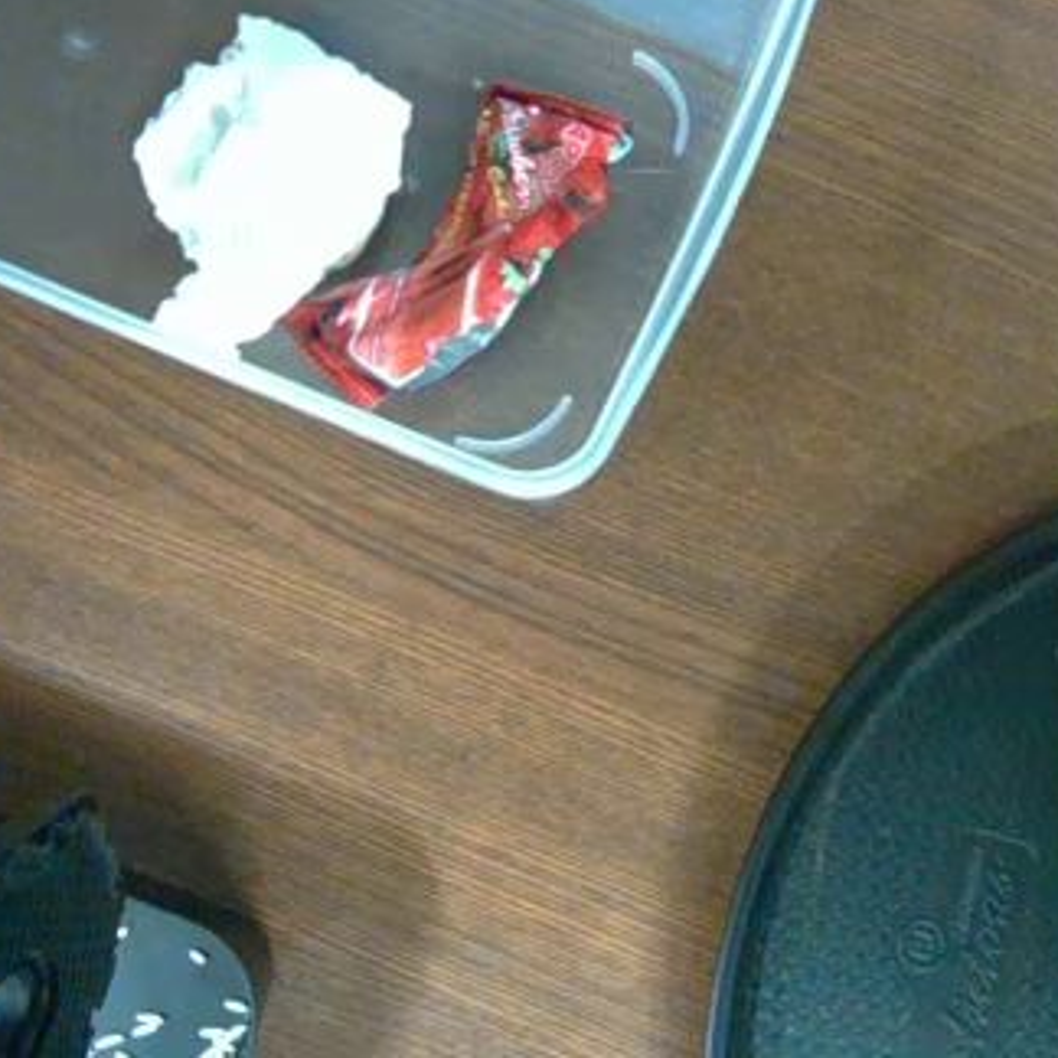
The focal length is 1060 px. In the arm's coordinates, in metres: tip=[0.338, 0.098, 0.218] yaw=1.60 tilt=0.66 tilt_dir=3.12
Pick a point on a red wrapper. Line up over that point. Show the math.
Red wrapper: at (462, 243)
Going straight down, the gripper lands at: (597, 734)
Error right in the picture ≈ -0.042 m
Error up in the picture ≈ 0.138 m
Picture right, in the arm's axes = (cos(yaw), sin(yaw)) = (cos(1.60), sin(1.60)) = (-0.029, 1.000)
Picture up, in the arm's axes = (-sin(yaw), cos(yaw)) = (-1.000, -0.029)
Move = error right · picture right + error up · picture up = -0.042 · (-0.029, 1.000) + 0.138 · (-1.000, -0.029) = (-0.137, -0.046) m
Goal = tip + move = (0.338, 0.098) + (-0.137, -0.046) = (0.201, 0.052) m
Length of the move = √((-0.137)² + (-0.046)²) = 0.145 m
Lined up before moving (within 0.02 m)? 0.145 ≥ 0.02, so no
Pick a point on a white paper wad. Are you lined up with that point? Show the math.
White paper wad: at (272, 161)
Going straight down, the gripper lands at: (597, 734)
Error right in the picture ≈ -0.098 m
Error up in the picture ≈ 0.162 m
Picture right, in the arm's axes = (cos(yaw), sin(yaw)) = (cos(1.60), sin(1.60)) = (-0.029, 1.000)
Picture up, in the arm's axes = (-sin(yaw), cos(yaw)) = (-1.000, -0.029)
Move = error right · picture right + error up · picture up = -0.098 · (-0.029, 1.000) + 0.162 · (-1.000, -0.029) = (-0.159, -0.103) m
Goal = tip + move = (0.338, 0.098) + (-0.159, -0.103) = (0.179, -0.005) m
Length of the move = √((-0.159)² + (-0.103)²) = 0.189 m
Lined up (within 0.02 m)? 0.189 ≥ 0.02, so no
